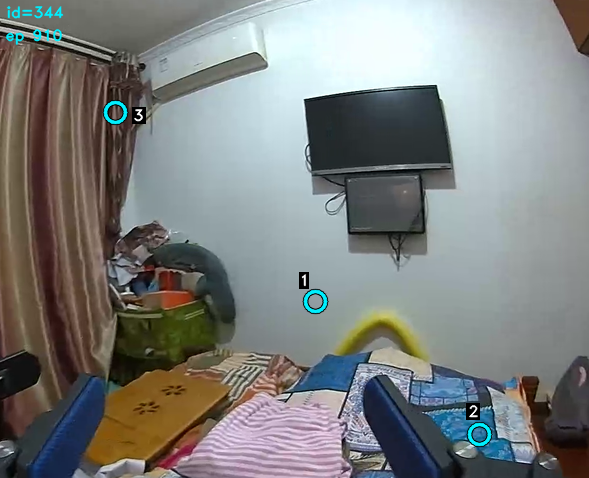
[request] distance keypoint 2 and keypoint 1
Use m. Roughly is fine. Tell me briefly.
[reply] I get 1.3 meters.
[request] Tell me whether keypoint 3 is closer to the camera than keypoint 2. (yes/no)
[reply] no
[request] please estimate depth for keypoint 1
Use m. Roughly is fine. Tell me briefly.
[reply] Somewhere near 1.8 meters.
